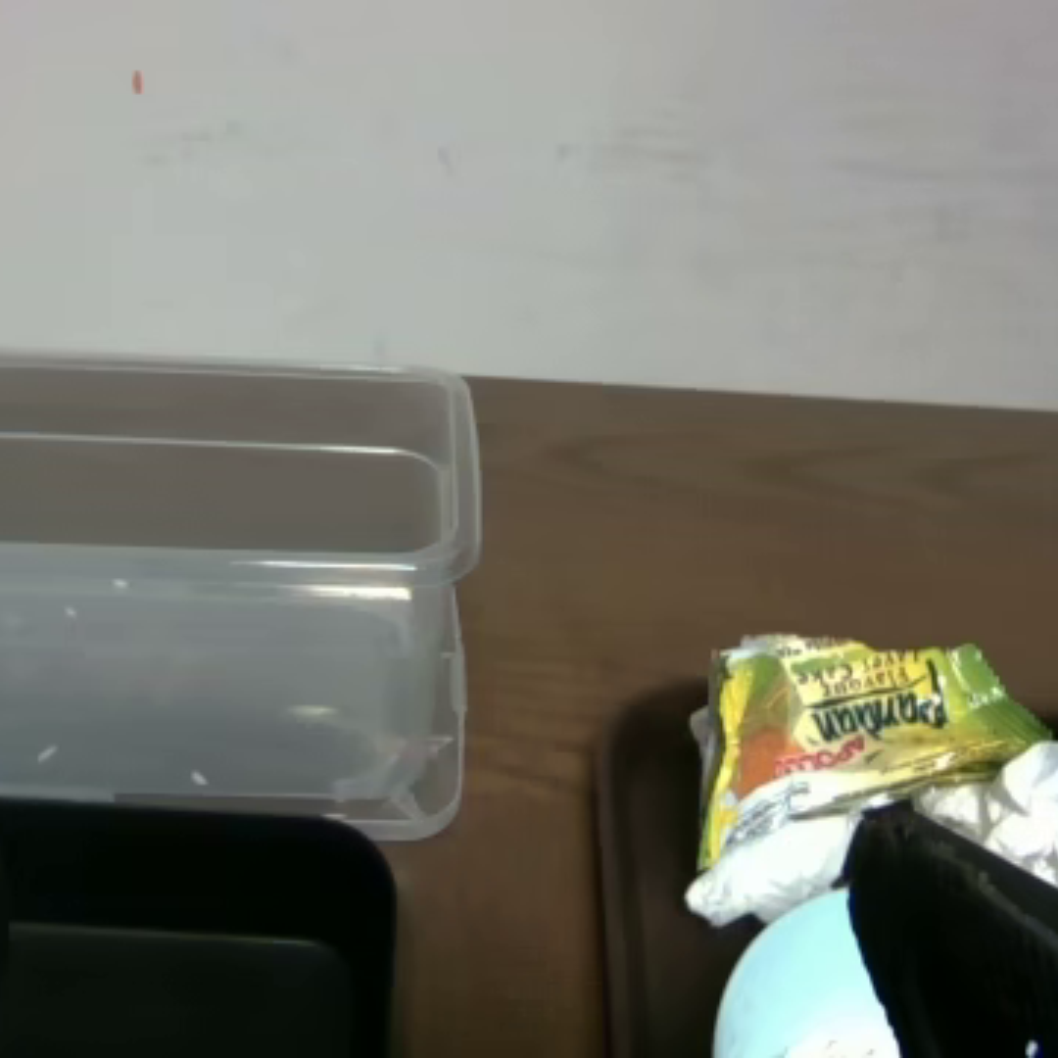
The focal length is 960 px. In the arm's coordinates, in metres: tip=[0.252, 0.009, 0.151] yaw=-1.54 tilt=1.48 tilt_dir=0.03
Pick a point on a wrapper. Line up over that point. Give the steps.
Wrapper: pixel (841, 730)
Spot straight below the gripper: below the picture
Gap right in the picture: about 0.133 m
Gap up in the picture: about 0.147 m
Picture right, in the arm's axes = (cos(yaw), sin(yaw)) = (cos(-1.54), sin(-1.54)) = (0.031, -1.000)
Picture up, in the arm's axes = (-sin(yaw), cos(yaw)) = (1.000, 0.031)
Move = gap right * picture right + gap up * picture up = 0.133 * (0.031, -1.000) + 0.147 * (1.000, 0.031) = (0.151, -0.128) m
New position = tip + move = (0.252, 0.009) + (0.151, -0.128) = (0.403, -0.119) m
Length of the move = sqrt(0.151^2 + (-0.128)^2) = 0.198 m
Lined up before the move (within 0.02 m)? 0.198 >= 0.02, so no
